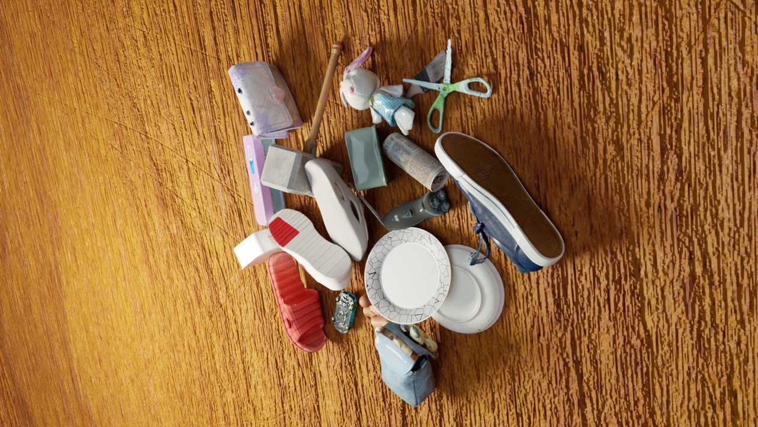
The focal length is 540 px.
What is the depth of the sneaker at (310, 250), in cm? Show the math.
Edge pixels: (273, 214), (350, 283)
Actual size across the view ≈ 22.7 cm
Apparent size = √((350 − 273)² + (283 − 214)²) = 103 px
Depth = focal length × actual size / apparent size = 540 × 22.7 / 103 = 119.0 cm
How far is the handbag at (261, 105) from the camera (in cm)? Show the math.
Edge pixels: (251, 61), (280, 138)
Actual size across the view ≈ 17.5 cm
Apparent size = √((280 − 251)² + (138 − 61)²) = 82 px
Depth = focal length × actual size / apparent size = 540 × 17.5 / 82 = 115.2 cm
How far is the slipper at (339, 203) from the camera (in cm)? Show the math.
Edge pixels: (319, 157), (359, 261)
Actual size across the view ≈ 22.5 cm
Apparent size = √((359 − 319)² + (261 − 157)²) = 111 px
Depth = focal length × actual size / apparent size = 540 × 22.5 / 111 = 109.5 cm
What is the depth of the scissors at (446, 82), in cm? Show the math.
Edge pixels: (429, 129), (485, 79)
Actual size across the view ≈ 13.6 cm
Apparent size = √((485 − 429)² + (129 − 79)²) = 75 px
Depth = focal length × actual size / apparent size = 540 × 13.6 / 75 = 97.9 cm
